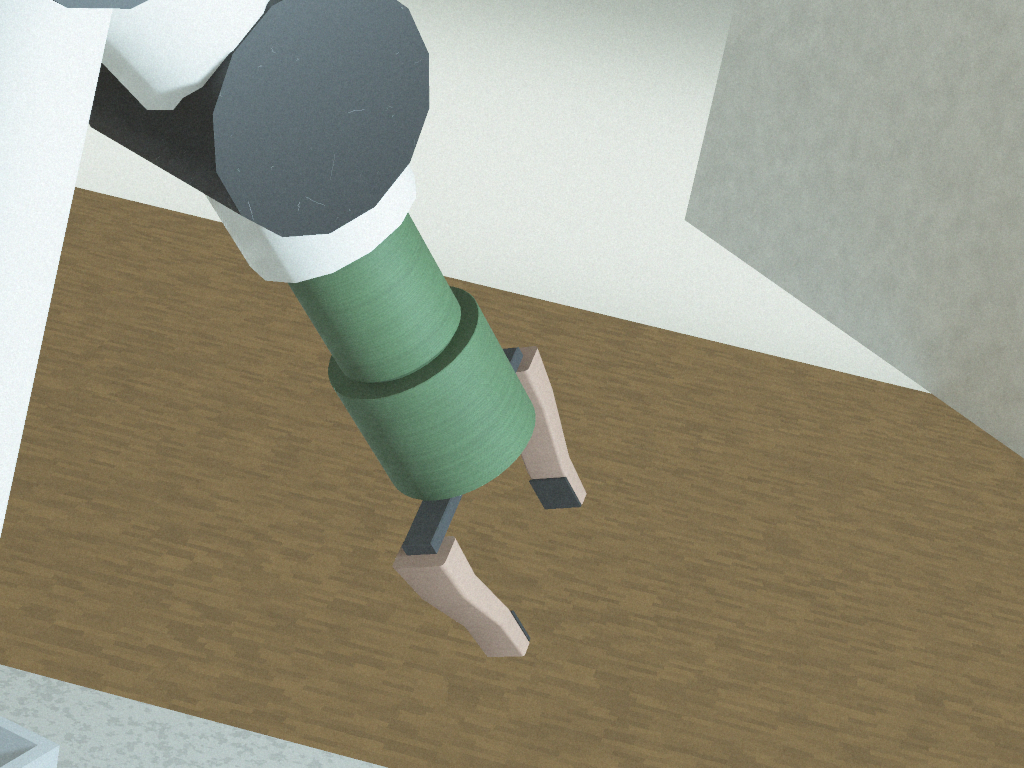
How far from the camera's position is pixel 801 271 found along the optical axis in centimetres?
587.7

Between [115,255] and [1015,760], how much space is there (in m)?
2.627

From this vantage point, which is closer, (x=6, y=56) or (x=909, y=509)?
(x=6, y=56)

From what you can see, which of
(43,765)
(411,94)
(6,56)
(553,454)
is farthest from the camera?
(43,765)

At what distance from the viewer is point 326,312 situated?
754 millimetres

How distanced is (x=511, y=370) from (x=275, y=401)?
3638 millimetres

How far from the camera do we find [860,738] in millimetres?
3504

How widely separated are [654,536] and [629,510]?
0.118 m

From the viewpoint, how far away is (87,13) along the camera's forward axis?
580 millimetres

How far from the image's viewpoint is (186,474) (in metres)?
3.971

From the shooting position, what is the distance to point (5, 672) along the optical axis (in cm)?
137.1

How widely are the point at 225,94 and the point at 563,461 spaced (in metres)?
0.283

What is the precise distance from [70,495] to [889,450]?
2042mm

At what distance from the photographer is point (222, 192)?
67.5cm

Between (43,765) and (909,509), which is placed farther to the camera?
(909,509)

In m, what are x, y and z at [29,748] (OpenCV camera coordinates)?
(-0.278, 0.210, 1.167)

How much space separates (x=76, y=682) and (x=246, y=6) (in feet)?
8.760

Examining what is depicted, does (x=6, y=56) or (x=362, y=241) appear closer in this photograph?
(x=6, y=56)

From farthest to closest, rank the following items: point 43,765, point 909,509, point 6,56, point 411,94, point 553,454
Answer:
point 909,509 → point 43,765 → point 553,454 → point 411,94 → point 6,56

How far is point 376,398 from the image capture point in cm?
77.1

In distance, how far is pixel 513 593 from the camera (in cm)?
376.4

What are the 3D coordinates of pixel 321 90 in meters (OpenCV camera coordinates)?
(-0.064, -0.099, 0.680)

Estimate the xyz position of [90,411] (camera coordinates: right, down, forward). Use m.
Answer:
(-0.867, 0.057, 4.164)
